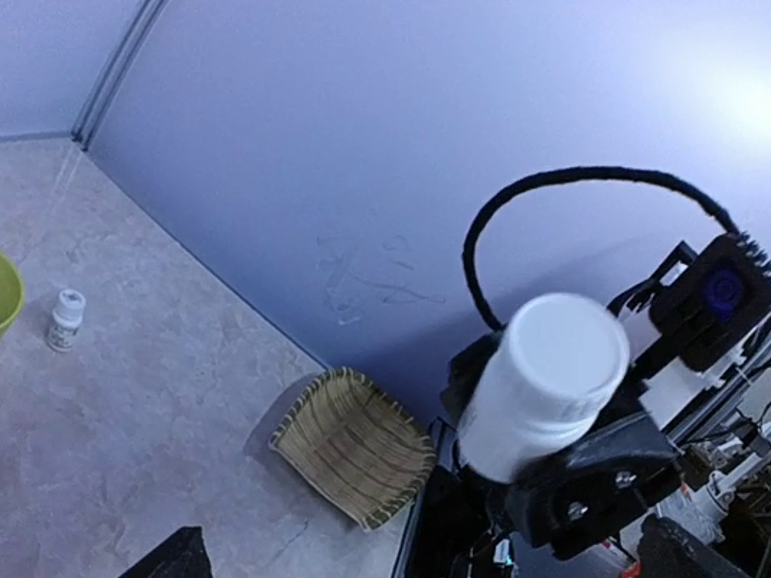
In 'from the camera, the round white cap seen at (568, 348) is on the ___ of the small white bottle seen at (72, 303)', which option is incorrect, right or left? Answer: Left
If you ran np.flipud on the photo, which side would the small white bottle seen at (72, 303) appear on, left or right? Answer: Left
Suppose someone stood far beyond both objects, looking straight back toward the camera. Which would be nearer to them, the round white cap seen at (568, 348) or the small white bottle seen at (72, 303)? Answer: The small white bottle
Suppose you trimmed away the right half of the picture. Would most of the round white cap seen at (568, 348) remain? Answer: No
